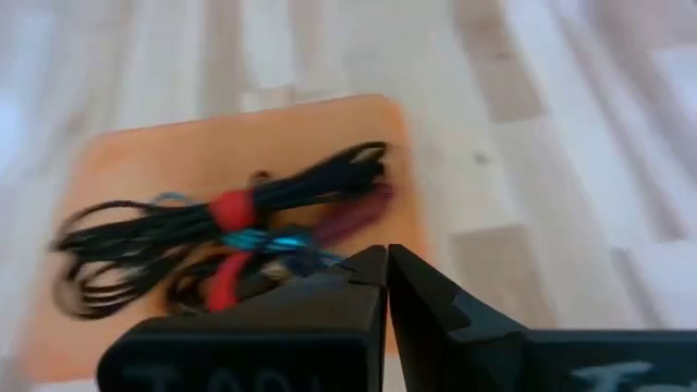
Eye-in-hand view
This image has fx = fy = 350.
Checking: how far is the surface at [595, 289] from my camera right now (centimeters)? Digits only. 20.2
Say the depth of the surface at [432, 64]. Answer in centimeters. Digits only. 27.7
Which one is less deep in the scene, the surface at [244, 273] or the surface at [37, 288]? surface at [244, 273]
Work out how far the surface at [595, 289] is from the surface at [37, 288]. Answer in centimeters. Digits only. 36.0
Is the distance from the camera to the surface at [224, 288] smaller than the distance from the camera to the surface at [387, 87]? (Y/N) Y
